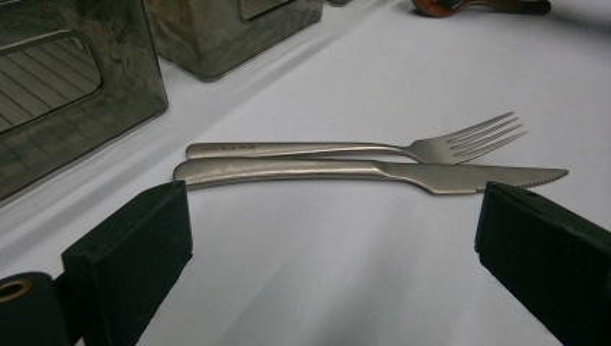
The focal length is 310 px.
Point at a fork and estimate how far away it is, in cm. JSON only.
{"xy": [454, 147], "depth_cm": 20.1}
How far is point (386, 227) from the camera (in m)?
0.16
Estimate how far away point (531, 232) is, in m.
0.07
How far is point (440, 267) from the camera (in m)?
0.14
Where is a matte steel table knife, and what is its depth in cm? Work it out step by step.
Pixel: (446, 179)
Endpoints: (175, 171), (552, 180)
Apparent span = sqrt((552 - 175)^2 + (180 - 171)^2) = 377 px
Real span: about 21.9 cm
Distance = focal length * real span / apparent span = 310 * 21.9 / 377 = 18.0 cm
